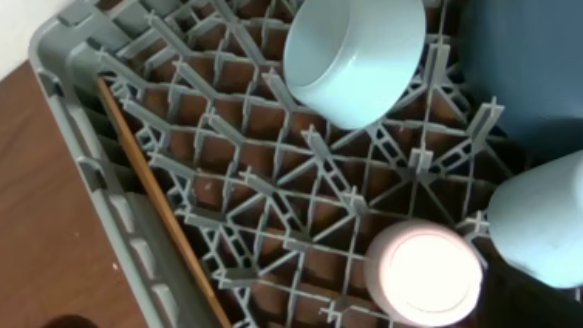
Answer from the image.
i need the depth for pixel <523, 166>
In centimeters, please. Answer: 39.7 centimetres.
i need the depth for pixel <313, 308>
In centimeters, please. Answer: 41.3 centimetres.
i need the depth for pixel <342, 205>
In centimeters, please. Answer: 41.5 centimetres.
